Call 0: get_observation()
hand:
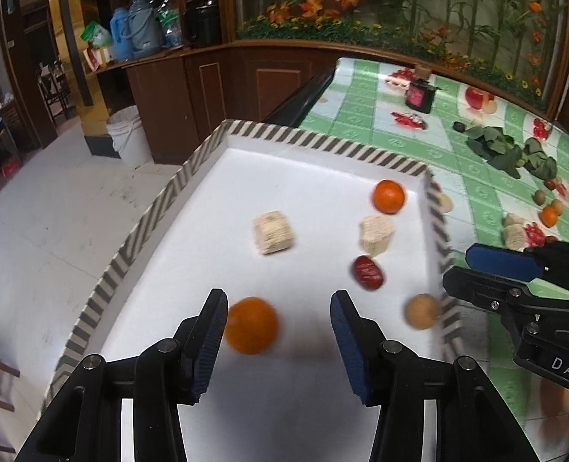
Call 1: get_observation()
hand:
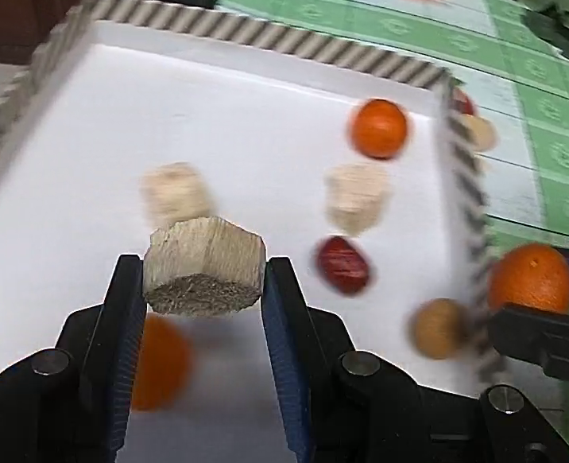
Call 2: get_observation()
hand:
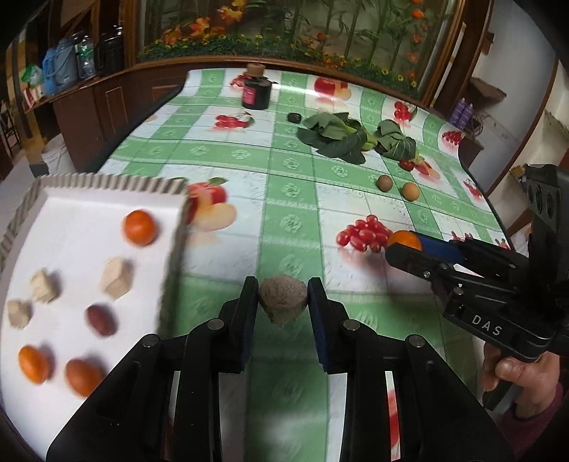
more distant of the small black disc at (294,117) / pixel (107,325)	the small black disc at (294,117)
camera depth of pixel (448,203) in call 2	32 centimetres
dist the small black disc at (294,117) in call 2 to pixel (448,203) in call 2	32 centimetres
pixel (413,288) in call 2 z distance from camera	20 centimetres
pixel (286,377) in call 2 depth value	13 centimetres
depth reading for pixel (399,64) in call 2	90 centimetres
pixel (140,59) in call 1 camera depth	27 centimetres
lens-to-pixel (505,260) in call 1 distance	16 centimetres
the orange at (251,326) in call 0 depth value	13 centimetres
